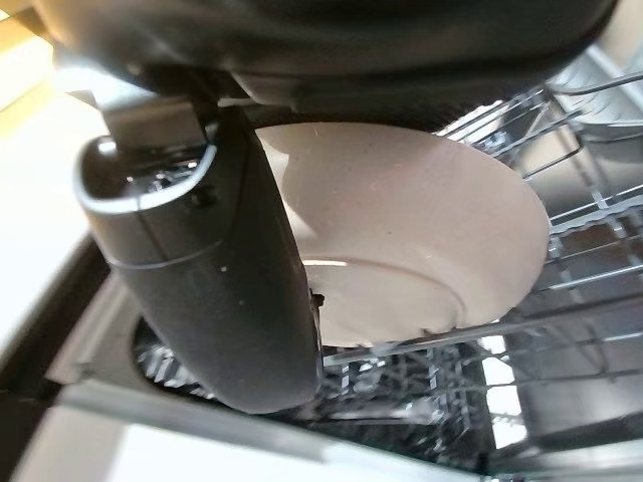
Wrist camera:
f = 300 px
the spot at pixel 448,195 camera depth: 0.094 m.
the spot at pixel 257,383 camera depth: 0.079 m.
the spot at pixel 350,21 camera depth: 0.043 m.
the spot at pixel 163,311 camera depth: 0.061 m.
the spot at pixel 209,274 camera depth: 0.054 m.
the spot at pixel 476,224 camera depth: 0.103 m.
